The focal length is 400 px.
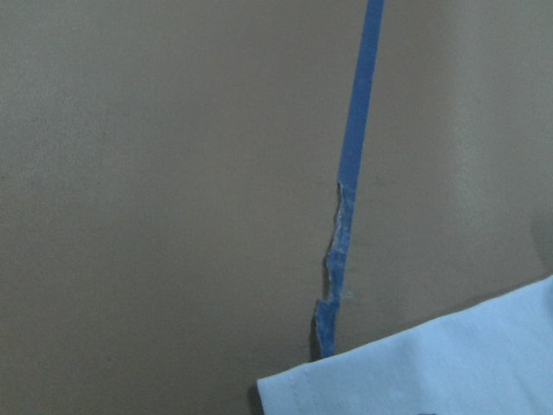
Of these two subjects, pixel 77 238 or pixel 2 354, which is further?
pixel 77 238

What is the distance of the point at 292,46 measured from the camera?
23.1 centimetres

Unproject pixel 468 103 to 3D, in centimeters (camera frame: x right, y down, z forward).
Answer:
(10.4, -5.8, 21.8)

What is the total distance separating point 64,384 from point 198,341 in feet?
0.169

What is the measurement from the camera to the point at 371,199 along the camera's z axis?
190mm

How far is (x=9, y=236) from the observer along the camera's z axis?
0.175 meters

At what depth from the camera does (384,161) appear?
20.0 cm

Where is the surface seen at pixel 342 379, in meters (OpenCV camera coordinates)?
(0.025, 0.065, 0.154)

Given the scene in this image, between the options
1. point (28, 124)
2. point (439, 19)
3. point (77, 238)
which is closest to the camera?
point (77, 238)

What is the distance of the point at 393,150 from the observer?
20.3 cm

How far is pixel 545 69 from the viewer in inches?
9.13

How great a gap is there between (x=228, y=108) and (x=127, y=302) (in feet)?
0.353

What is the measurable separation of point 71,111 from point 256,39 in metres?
0.108

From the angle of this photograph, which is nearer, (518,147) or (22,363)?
(22,363)

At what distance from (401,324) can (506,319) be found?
0.147ft

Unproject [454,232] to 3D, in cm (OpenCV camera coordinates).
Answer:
(8.2, 1.0, 18.5)

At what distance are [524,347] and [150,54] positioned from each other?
231 mm

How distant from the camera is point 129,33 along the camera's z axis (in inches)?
9.05

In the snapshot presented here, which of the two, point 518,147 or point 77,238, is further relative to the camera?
point 518,147

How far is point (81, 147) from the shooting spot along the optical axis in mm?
196

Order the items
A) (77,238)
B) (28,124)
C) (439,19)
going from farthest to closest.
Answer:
(439,19)
(28,124)
(77,238)

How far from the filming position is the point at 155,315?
163 mm

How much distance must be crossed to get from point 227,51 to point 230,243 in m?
0.115
